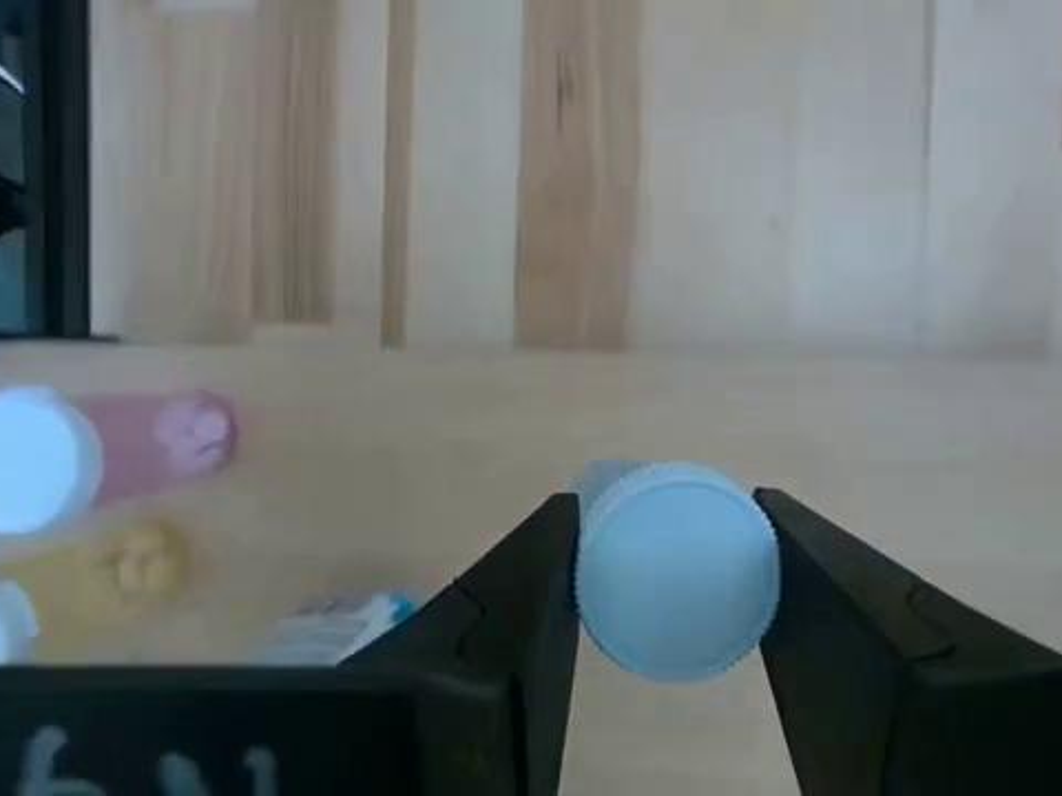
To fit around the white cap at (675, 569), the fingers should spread 0.025 metres.
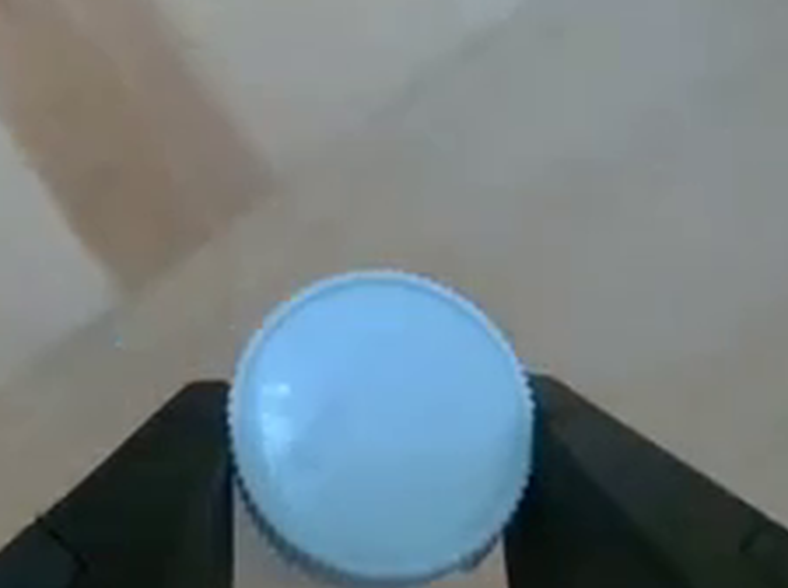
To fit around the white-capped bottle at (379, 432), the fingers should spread 0.025 metres.
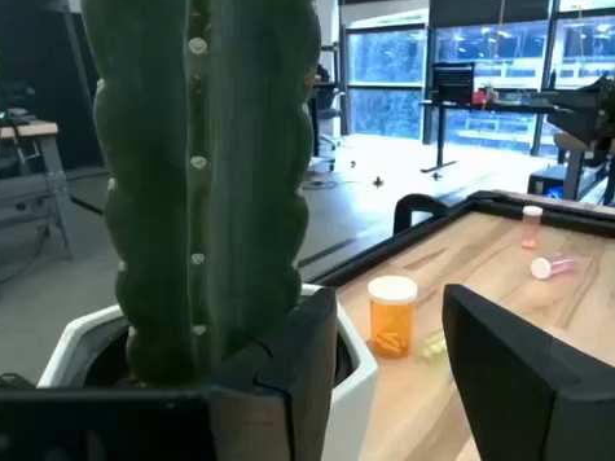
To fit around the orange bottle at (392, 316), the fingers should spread 0.039 metres.
